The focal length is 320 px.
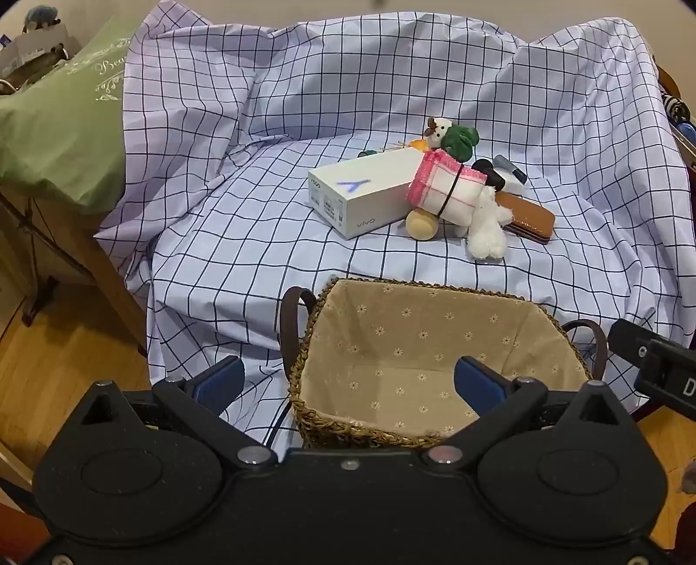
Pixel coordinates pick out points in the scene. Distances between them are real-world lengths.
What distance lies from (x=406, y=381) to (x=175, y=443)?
29.1 centimetres

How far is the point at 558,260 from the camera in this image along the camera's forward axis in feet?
1.13

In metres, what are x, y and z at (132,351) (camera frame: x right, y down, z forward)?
(-0.734, 0.230, 0.893)

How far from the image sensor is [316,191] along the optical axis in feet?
1.28

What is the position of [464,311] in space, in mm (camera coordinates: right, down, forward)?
(118, 29, 322)

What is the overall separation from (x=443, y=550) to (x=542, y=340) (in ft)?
1.00

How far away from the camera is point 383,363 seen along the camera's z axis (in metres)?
0.34

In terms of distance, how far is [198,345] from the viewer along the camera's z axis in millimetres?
373

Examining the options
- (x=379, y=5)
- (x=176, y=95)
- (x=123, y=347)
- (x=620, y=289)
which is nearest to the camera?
(x=620, y=289)

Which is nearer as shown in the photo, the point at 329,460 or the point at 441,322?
the point at 329,460

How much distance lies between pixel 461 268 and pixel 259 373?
252mm

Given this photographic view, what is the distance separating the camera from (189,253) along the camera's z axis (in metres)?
0.36

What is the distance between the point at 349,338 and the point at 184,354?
220mm

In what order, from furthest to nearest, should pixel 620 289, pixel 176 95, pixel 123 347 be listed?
pixel 123 347
pixel 176 95
pixel 620 289

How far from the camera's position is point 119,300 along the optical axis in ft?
2.14

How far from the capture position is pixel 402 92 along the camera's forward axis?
21.26 inches

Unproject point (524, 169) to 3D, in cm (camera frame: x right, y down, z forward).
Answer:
(32.9, -21.7, 52.8)

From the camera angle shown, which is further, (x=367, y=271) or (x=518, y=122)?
(x=518, y=122)

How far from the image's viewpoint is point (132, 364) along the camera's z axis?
0.86 m

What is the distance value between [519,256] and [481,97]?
1.144 ft

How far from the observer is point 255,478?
0.176 ft

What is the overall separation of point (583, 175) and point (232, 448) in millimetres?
634

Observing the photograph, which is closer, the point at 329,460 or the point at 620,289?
the point at 329,460
